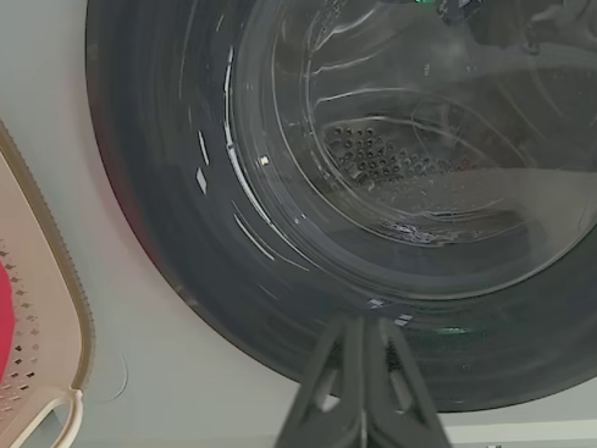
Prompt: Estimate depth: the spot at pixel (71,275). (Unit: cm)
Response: 50.0 centimeters from the camera.

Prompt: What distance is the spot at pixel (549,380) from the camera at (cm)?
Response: Roughly 41.7 centimeters.

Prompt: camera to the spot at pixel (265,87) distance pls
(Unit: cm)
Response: The depth is 46.6 centimeters.

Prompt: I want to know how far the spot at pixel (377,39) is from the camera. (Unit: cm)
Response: Somewhere near 45.3 centimeters.

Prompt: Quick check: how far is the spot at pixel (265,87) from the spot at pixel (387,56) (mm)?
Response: It's about 95 millimeters.

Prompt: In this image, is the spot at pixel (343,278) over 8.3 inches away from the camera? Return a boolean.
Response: true

